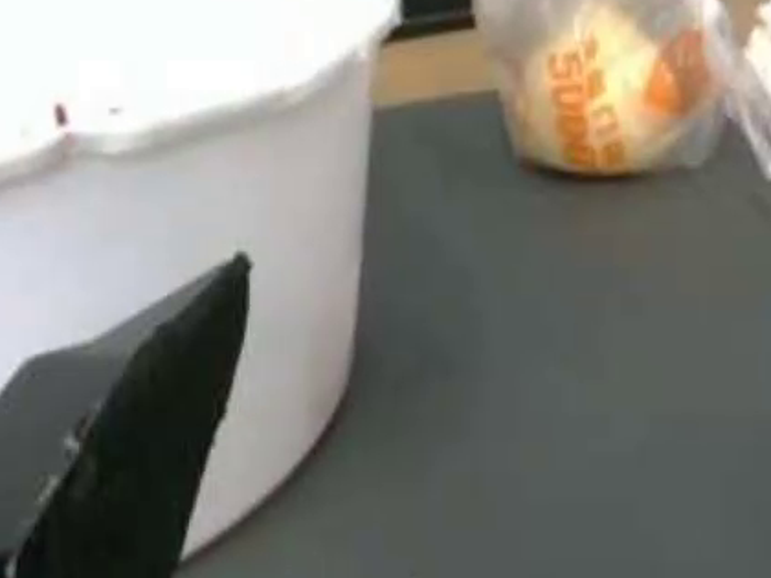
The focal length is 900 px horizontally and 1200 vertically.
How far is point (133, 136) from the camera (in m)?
0.159
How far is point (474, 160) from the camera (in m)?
0.420
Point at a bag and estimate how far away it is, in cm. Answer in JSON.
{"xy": [603, 19], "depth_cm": 36.9}
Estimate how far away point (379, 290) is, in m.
0.327
